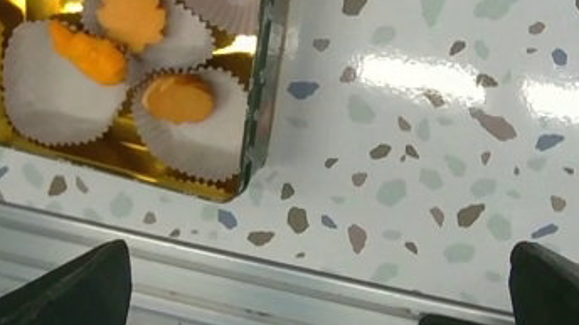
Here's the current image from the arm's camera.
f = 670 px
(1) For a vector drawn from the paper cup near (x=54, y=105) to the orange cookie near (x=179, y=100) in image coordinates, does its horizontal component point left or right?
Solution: right
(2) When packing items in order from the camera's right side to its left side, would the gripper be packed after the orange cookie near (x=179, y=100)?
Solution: no
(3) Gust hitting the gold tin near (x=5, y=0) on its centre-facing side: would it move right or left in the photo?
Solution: left
